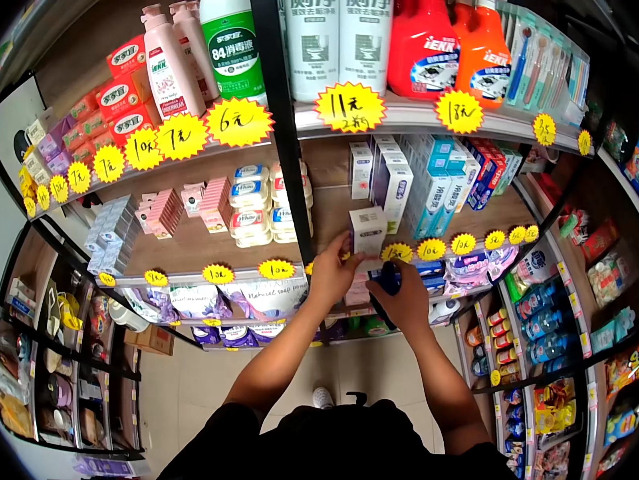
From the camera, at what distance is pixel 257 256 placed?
68.7 cm

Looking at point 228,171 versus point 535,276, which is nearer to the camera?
point 228,171

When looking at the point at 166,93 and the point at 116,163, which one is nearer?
the point at 166,93

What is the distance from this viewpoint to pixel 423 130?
46.1cm

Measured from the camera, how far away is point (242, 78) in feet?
0.85

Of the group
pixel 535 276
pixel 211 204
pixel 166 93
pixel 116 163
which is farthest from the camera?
pixel 535 276

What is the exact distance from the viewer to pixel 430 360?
36.8cm

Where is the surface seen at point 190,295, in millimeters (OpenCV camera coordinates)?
(-541, 233, 905)

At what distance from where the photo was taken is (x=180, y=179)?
0.76 meters

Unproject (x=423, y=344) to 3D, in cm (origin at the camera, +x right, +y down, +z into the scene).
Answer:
(18.1, 18.3, 37.3)

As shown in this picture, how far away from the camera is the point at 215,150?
329mm

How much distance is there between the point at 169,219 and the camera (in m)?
0.73

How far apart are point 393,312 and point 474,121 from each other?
36.5cm

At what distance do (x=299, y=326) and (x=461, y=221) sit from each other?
0.66m

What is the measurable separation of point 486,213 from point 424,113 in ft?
2.03

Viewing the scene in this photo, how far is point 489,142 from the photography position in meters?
0.65

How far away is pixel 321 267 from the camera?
419mm

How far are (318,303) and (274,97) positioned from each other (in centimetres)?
32.0

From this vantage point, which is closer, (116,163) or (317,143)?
(116,163)

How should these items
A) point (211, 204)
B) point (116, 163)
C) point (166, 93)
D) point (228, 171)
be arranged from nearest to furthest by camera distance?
point (166, 93)
point (116, 163)
point (211, 204)
point (228, 171)

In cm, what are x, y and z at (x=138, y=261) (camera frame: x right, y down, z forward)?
(-65.7, 8.0, 71.1)

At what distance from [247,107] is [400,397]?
1.72m

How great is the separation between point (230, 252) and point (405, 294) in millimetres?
511
